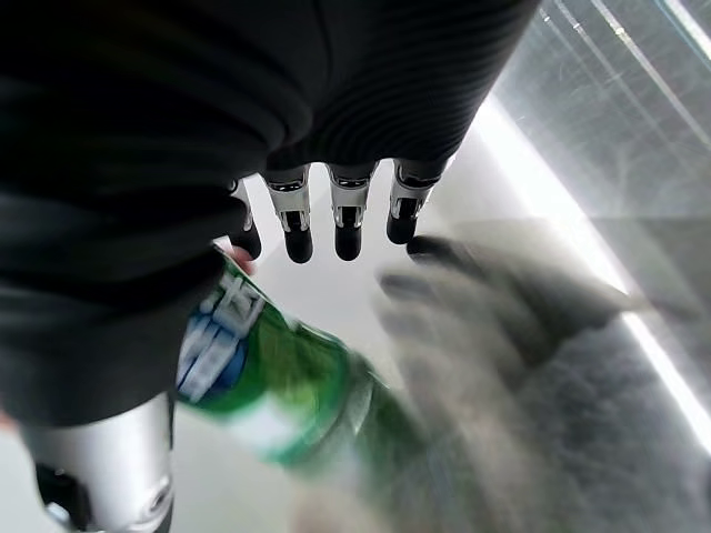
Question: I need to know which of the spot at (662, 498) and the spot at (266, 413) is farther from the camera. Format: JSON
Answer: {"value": "spot at (662, 498)"}

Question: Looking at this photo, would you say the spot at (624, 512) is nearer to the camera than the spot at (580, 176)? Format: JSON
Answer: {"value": true}

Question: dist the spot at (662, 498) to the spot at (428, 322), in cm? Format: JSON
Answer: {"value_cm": 11.4}

